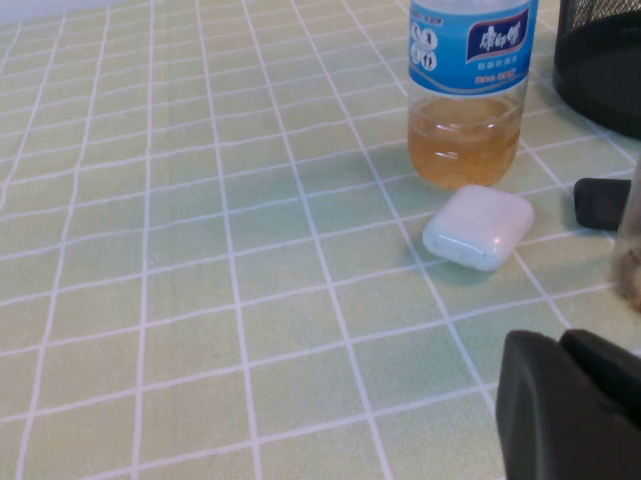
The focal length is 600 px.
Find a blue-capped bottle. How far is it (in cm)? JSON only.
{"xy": [471, 45], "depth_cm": 29.4}
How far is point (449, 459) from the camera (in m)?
0.233
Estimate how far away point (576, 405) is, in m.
0.076
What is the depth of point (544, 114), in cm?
40.5
